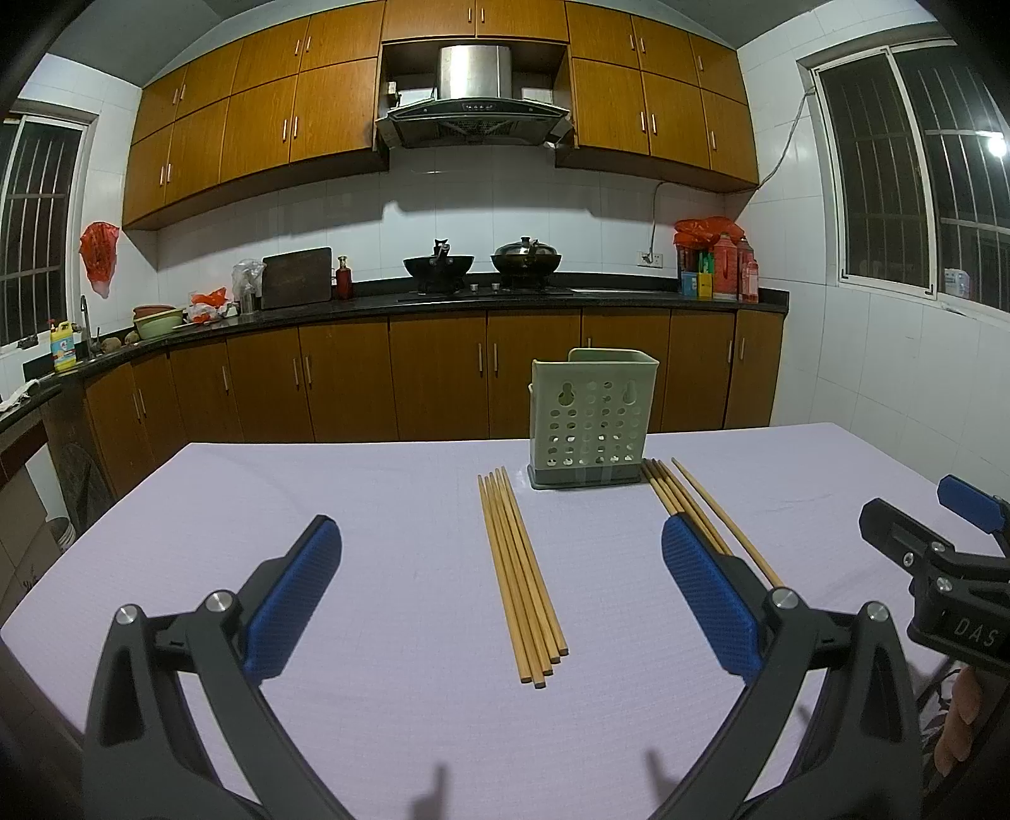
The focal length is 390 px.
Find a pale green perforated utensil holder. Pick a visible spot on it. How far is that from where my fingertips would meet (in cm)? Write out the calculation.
Where the fingertips would meet: at (502, 513), depth ≈ 13.1 cm
Pale green perforated utensil holder: at (592, 418), depth ≈ 40.1 cm
Ahead = object depth - fingertip depth = 40.1 - 13.1 = 27.0 cm
Right of the fingertips ≈ 9.4 cm
Down from the fingertips ≈ -2.9 cm
Distance = sqrt(ahead^2 + right^2 + down^2) = sqrt(27.0^2 + 9.4^2 + (-2.9)^2) = 28.7 cm
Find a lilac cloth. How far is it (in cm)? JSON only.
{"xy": [379, 505], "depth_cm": 39.5}
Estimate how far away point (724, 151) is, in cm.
148.7
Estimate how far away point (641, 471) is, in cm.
45.9
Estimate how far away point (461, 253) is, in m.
1.90
